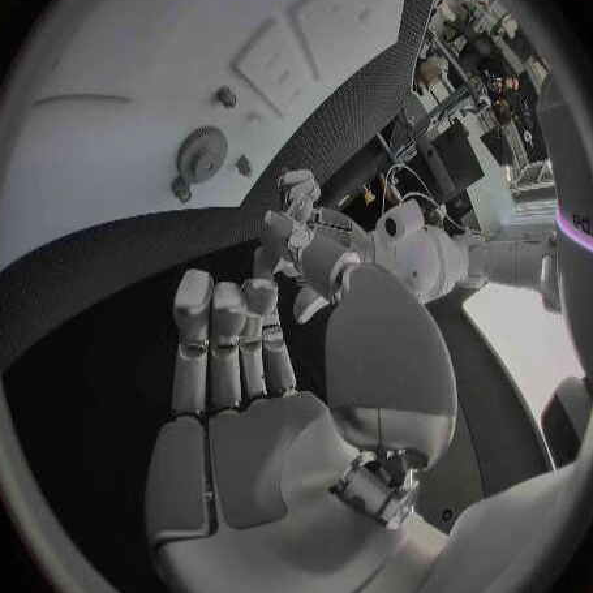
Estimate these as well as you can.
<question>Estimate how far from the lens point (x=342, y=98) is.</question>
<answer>8.9 inches.</answer>
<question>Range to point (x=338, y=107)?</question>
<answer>9.7 inches.</answer>
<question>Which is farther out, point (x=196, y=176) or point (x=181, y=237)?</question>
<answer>Point (x=181, y=237).</answer>
